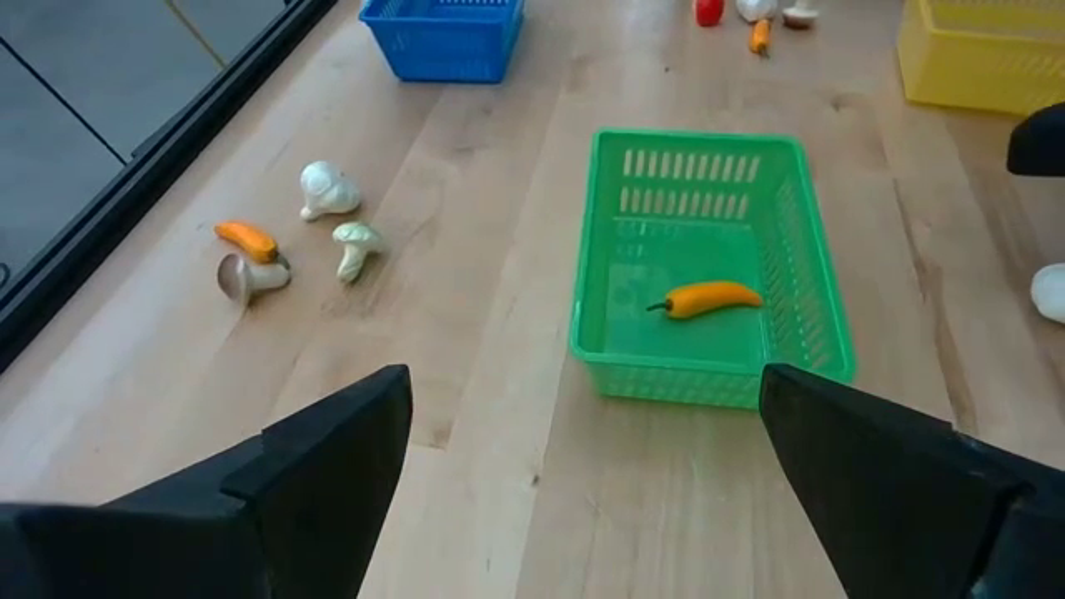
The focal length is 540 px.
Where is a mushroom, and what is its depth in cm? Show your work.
Pixel: (245, 277)
Edge pixels: (247, 304), (256, 264)
Size in pixels = sqrt((256 - 247)^2 + (304 - 264)^2) = 41 px
True size ≈ 2.4 cm
Depth = focal length * true size / size in pixels = 540 * 2.4 / 41 = 31.6 cm
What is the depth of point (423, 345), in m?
0.29
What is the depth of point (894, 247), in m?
0.32
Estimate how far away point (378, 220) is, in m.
0.35
